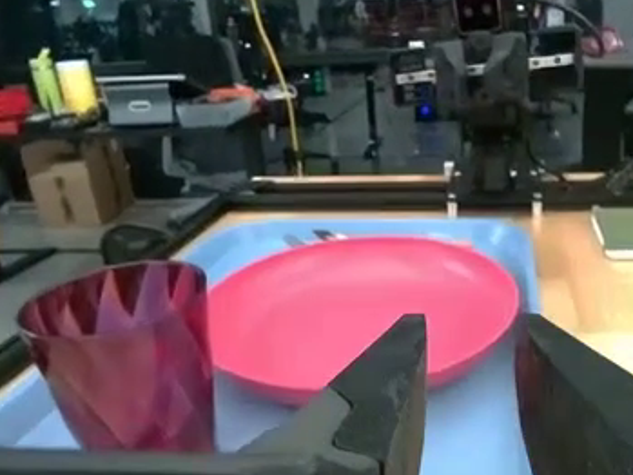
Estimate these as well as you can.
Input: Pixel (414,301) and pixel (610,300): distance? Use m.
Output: Roughly 0.190 m in a straight line.
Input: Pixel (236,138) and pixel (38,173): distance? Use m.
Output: Roughly 1.925 m in a straight line.
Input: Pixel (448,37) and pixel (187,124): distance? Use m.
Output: Roughly 2.108 m in a straight line.
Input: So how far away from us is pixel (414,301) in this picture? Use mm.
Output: That's 534 mm.
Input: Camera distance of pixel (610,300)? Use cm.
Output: Somewhere near 52.5 cm.
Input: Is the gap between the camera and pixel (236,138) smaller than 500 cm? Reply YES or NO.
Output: YES
